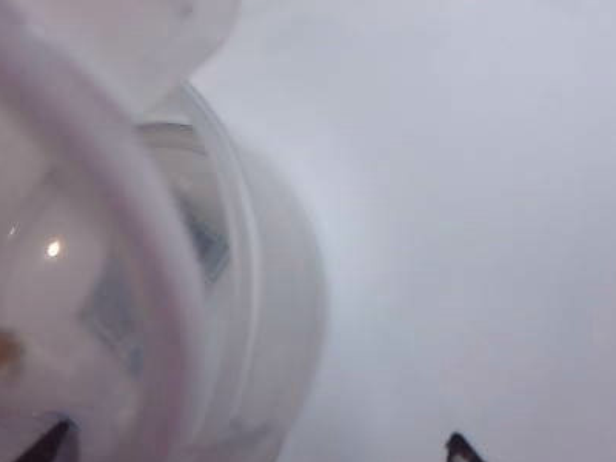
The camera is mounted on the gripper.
Forward gap along the gripper's axis between gripper tips and the lid at [13, 274]?
A: 380 mm B: 147 mm C: 236 mm
-> B: 147 mm
how far sideways is the lid at [13, 274] from the tool tip
A: left 117 mm B: right 117 mm
-> A: left 117 mm
